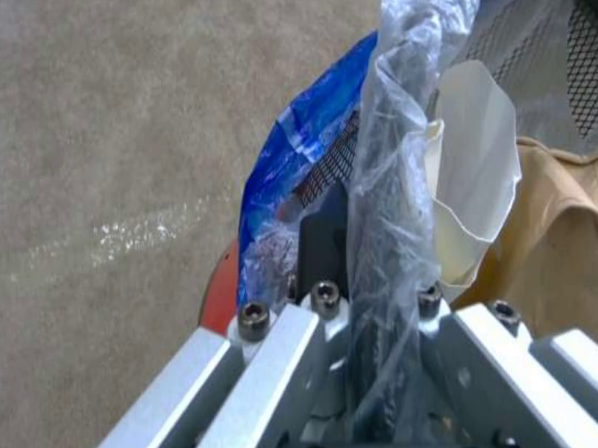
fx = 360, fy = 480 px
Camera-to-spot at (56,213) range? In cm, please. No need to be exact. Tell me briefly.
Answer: Approximately 50 cm.
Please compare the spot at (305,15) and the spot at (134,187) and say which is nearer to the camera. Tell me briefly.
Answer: The spot at (134,187), it seems.
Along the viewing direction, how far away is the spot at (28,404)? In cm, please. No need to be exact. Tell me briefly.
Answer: Roughly 41 cm from the viewpoint.
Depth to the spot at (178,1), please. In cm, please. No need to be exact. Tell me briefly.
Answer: Estimated at 74 cm.
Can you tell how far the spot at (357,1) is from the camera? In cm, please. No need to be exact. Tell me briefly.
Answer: Somewhere near 94 cm.
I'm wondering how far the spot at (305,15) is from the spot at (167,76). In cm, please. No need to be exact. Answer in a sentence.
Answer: It's about 36 cm.
